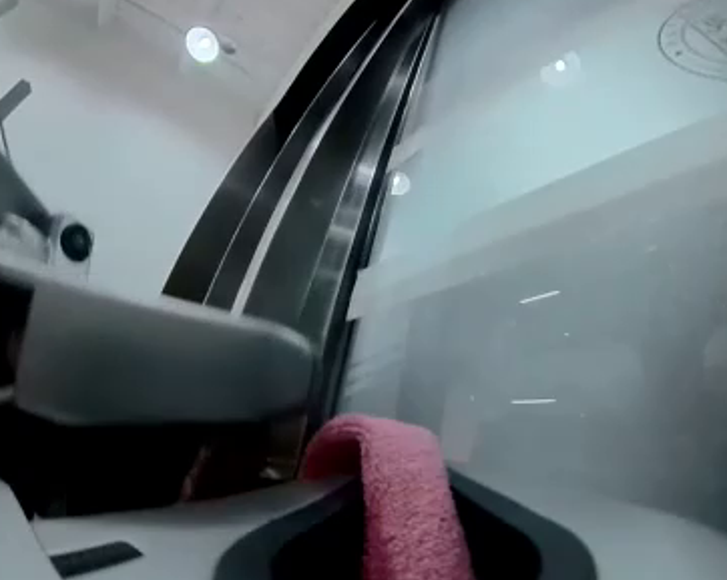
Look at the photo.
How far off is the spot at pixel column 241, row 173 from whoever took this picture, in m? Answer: Around 1.352 meters.
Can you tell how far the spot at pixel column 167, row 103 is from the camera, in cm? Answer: It's 424.5 centimeters away.
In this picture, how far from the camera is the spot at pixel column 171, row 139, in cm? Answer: I'd say 420.0 centimeters.
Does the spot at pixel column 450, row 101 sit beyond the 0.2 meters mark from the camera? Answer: Yes.
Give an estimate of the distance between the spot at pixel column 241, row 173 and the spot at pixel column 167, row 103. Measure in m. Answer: Best guess: 4.638 meters.
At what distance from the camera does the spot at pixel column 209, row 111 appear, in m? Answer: Its depth is about 4.624 meters.
